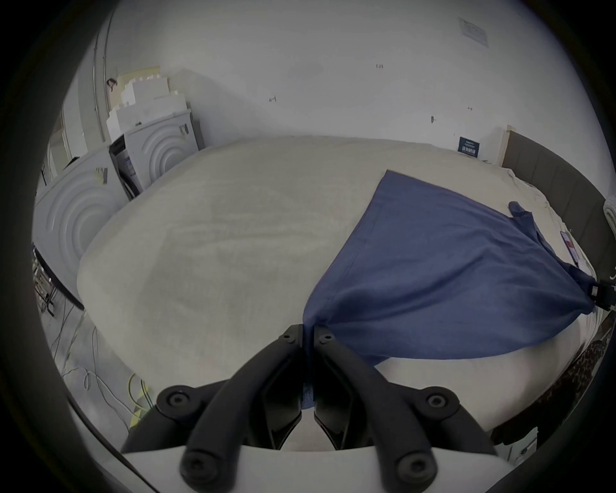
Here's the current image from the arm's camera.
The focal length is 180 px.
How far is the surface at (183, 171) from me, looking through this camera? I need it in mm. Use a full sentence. The surface at (183, 171) lies at roughly 642 mm from the camera.
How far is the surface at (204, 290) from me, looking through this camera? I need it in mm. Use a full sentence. The surface at (204, 290) lies at roughly 215 mm from the camera.
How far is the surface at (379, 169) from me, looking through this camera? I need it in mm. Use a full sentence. The surface at (379, 169) lies at roughly 458 mm from the camera.
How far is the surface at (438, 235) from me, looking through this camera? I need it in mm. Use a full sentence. The surface at (438, 235) lies at roughly 247 mm from the camera.
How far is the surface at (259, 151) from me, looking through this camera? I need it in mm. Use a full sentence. The surface at (259, 151) lies at roughly 691 mm from the camera.
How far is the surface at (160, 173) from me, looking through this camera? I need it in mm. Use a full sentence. The surface at (160, 173) lies at roughly 768 mm from the camera.
